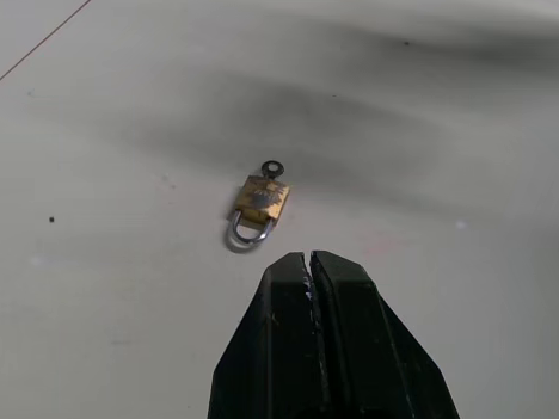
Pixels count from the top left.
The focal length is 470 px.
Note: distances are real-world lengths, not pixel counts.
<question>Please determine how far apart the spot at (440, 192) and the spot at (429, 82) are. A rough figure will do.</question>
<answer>The real-world distance between the spot at (440, 192) and the spot at (429, 82) is approximately 10 cm.</answer>
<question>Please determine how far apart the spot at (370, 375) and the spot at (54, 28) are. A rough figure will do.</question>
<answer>The real-world distance between the spot at (370, 375) and the spot at (54, 28) is approximately 34 cm.</answer>
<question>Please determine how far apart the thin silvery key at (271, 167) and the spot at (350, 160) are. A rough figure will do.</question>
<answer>The real-world distance between the thin silvery key at (271, 167) and the spot at (350, 160) is approximately 4 cm.</answer>
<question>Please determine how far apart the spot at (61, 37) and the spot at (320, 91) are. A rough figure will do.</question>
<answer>The real-world distance between the spot at (61, 37) and the spot at (320, 91) is approximately 18 cm.</answer>
